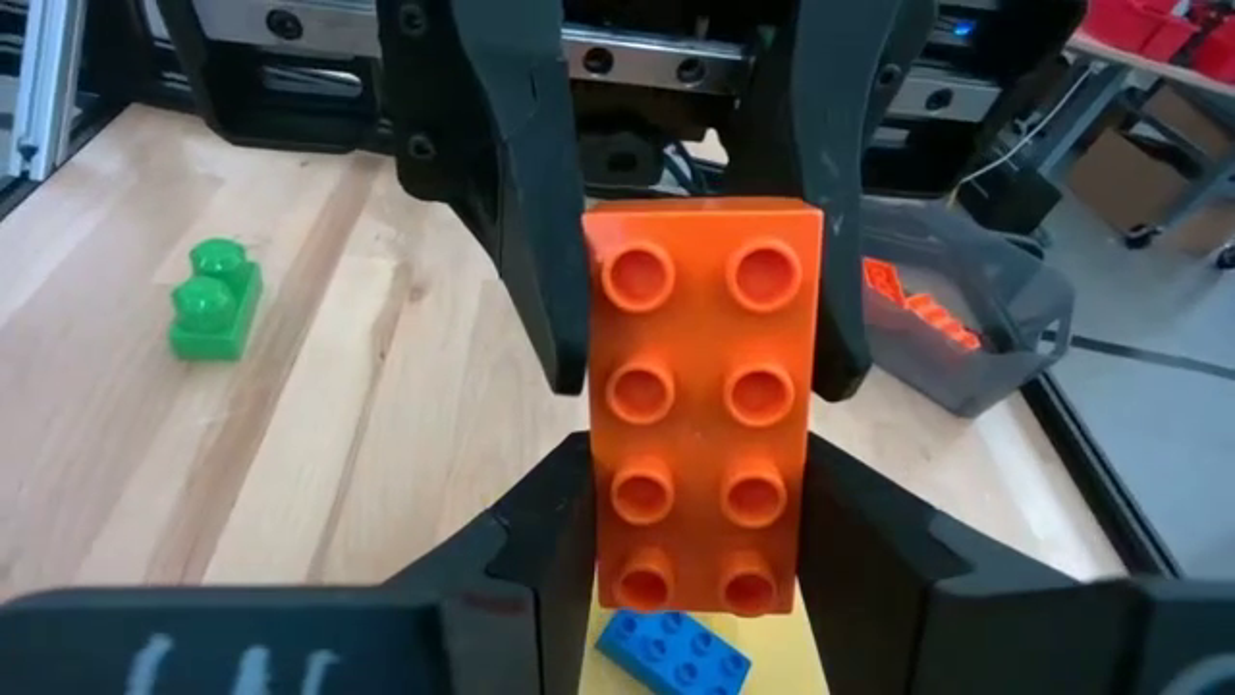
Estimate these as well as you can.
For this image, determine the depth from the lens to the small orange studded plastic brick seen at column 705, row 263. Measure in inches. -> About 3.2in
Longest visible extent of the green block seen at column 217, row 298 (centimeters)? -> About 6.5cm
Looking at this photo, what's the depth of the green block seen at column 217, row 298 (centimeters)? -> About 32.0cm
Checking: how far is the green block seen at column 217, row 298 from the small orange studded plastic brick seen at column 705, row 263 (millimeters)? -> About 324mm
